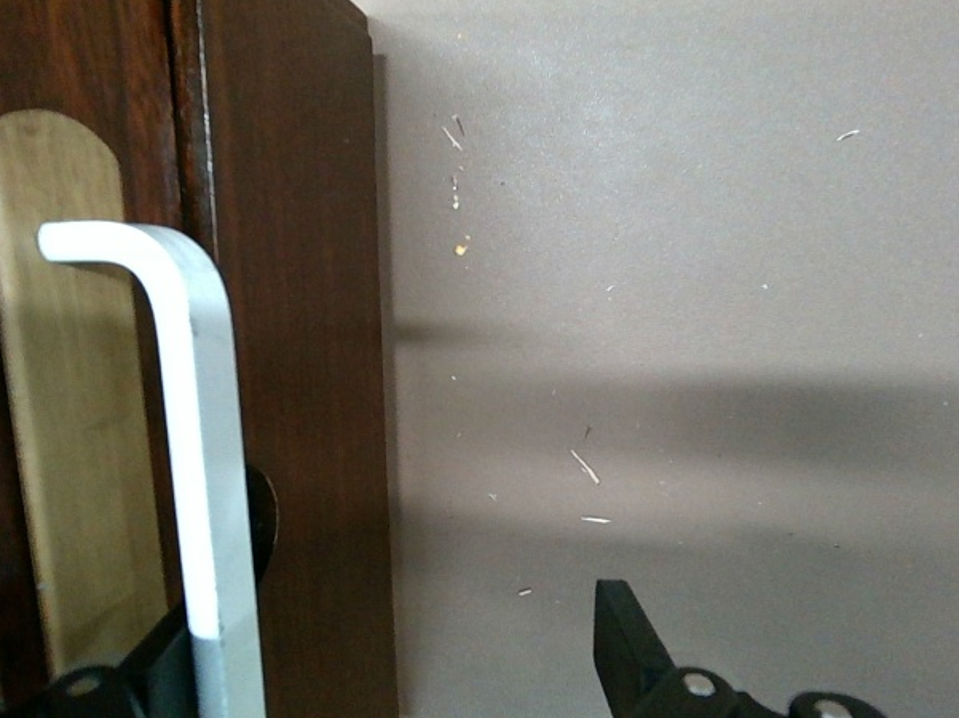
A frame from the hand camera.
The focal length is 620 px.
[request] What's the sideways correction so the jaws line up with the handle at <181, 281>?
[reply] Just about 38 mm left.
